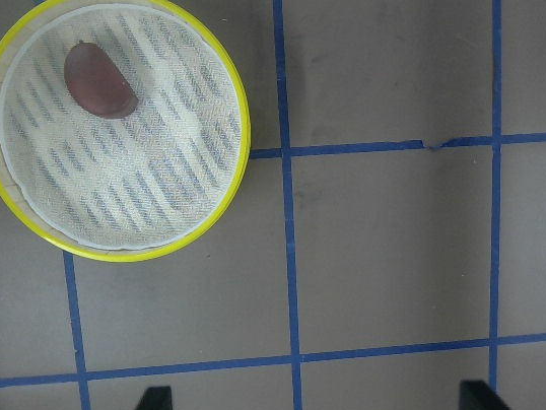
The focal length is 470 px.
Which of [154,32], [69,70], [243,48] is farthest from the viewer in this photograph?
[243,48]

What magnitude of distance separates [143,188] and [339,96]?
0.228 m

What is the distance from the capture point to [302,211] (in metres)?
0.522

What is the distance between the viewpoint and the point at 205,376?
21.26 inches

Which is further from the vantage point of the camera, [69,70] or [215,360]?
[215,360]

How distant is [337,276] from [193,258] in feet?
0.536

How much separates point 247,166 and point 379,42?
19.2cm

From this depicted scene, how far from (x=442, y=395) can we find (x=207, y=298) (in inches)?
12.06

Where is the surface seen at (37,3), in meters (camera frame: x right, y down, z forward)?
(-0.238, -0.203, 0.483)

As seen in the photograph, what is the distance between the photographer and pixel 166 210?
427 millimetres

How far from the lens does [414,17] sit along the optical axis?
503mm

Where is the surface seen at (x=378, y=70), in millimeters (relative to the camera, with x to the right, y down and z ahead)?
(112, -144, 508)

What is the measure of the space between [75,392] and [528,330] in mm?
535

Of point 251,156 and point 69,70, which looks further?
point 251,156

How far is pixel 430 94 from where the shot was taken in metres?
0.514

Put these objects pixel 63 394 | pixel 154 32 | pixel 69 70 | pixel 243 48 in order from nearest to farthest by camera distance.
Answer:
pixel 69 70 → pixel 154 32 → pixel 243 48 → pixel 63 394

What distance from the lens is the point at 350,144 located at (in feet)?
1.692

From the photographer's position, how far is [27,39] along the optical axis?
0.400 metres

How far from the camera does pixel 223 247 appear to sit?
52.2cm

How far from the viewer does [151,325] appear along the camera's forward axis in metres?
0.529

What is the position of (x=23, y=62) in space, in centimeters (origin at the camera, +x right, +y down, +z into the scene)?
(-21.2, -12.1, 40.6)

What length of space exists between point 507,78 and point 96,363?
55.6 cm
